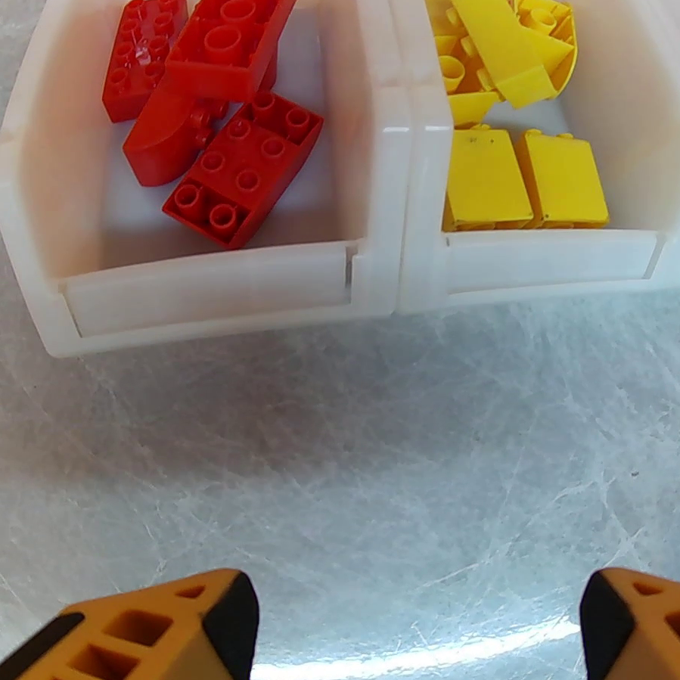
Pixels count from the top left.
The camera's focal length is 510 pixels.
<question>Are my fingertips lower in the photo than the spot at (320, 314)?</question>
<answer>Yes.</answer>
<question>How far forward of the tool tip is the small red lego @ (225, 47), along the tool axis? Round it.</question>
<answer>Approximately 0.12 m.</answer>
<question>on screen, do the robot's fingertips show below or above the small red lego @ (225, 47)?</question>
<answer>In the image, the robot's fingertips are below the small red lego @ (225, 47).</answer>
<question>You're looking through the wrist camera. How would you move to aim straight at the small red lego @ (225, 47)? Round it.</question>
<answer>That's 0.05 m left and 0.11 m up.</answer>
